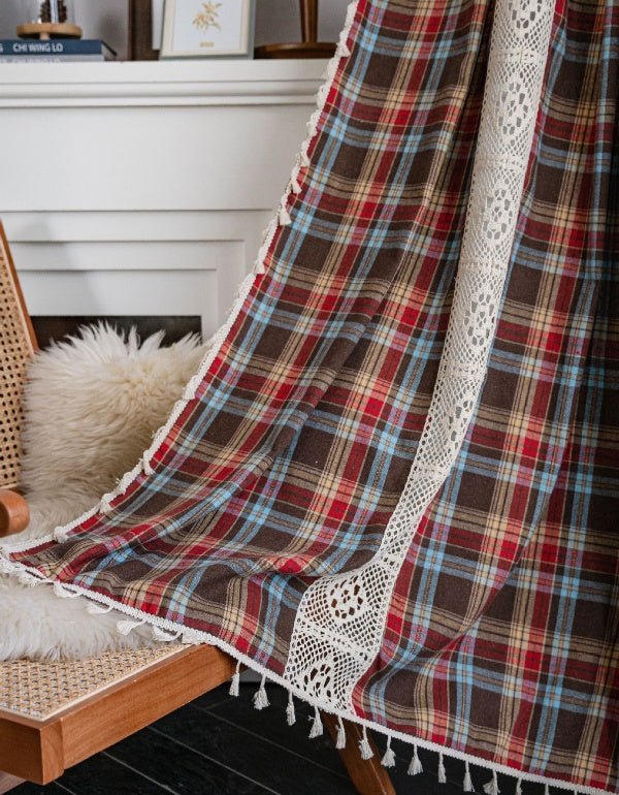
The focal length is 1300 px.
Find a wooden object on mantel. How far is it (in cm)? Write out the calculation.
Location: (49, 30)
Edge pixels: (17, 31), (80, 31)
Size in pixels = 80 − 17 = 63 px
True size ≈ 12.0 cm
Depth = focal length × true size ÷ size in pixels = 1300 × 12.0 ÷ 63 = 247.6 cm
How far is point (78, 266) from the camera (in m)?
2.52
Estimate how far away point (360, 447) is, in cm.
206.0
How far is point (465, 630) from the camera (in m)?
1.98
